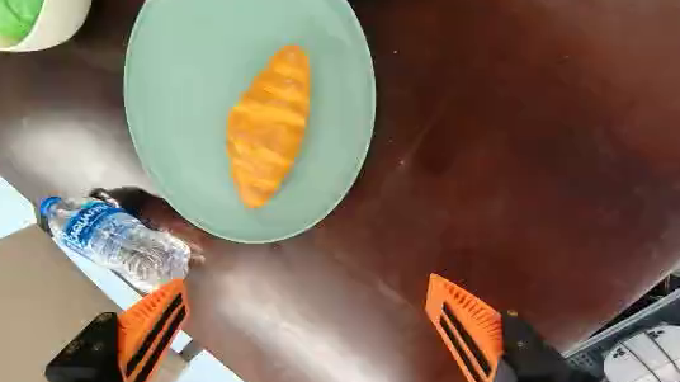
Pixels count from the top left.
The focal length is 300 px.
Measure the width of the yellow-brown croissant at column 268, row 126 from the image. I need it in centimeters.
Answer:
about 7 centimeters
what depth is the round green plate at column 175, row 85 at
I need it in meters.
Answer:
about 0.30 meters
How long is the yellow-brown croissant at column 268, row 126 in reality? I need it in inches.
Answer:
about 5 inches
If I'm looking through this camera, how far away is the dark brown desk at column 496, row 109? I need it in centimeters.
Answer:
about 23 centimeters
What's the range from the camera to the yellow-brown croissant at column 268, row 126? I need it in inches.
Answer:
about 10 inches
